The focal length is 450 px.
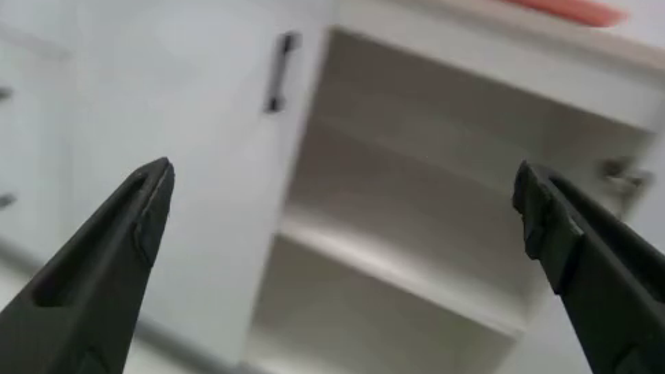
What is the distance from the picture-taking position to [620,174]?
1.641 ft

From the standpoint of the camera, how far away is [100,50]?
635 mm

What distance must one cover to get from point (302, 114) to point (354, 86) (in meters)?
0.451

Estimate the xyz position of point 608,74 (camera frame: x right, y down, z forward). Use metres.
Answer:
(0.274, -0.112, 0.450)

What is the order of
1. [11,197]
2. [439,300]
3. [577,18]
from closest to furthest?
[577,18], [439,300], [11,197]

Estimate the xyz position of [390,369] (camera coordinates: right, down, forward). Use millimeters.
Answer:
(102, 334, 817)

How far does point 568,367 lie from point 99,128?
2.414ft

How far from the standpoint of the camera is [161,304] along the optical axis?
0.789m

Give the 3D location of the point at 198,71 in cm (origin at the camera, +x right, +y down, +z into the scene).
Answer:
(-18.5, -15.6, 59.4)

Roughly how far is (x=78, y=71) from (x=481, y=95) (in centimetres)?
73.7

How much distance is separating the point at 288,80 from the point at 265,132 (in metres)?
0.079

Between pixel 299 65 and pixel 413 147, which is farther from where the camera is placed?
pixel 413 147

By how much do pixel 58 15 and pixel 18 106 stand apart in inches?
7.86

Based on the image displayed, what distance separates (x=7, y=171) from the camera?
80.4 centimetres

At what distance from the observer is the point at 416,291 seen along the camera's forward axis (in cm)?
62.2

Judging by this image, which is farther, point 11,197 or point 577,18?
point 11,197

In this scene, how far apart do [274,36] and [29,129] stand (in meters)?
0.507

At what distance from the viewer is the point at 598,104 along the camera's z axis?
46.9 cm

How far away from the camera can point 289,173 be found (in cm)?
60.9

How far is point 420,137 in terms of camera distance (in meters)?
0.990

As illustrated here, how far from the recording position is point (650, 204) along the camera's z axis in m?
0.447

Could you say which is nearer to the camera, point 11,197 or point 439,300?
point 439,300

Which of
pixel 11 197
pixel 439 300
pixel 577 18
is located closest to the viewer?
pixel 577 18
